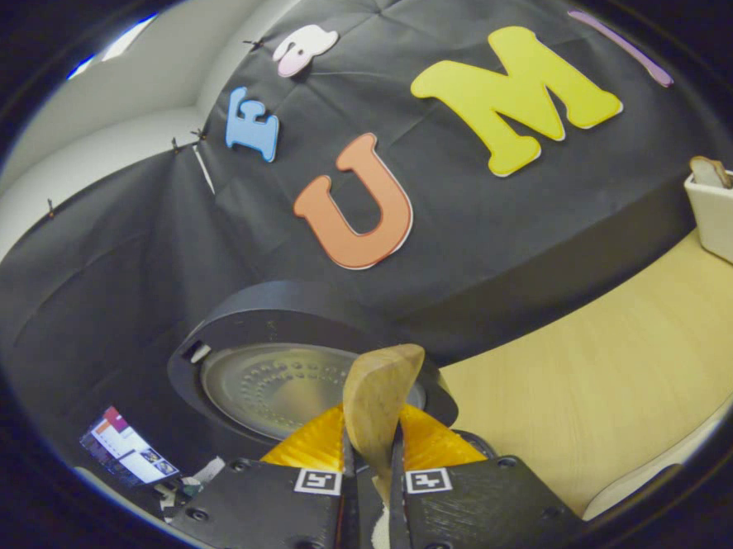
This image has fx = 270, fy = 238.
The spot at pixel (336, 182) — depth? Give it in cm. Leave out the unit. 70.8
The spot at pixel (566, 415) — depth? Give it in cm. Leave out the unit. 26.0
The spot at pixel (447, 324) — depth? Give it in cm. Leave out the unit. 68.8
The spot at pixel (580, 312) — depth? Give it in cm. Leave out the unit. 44.1
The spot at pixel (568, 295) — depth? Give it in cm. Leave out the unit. 49.2
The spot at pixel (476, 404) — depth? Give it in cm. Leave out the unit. 42.4
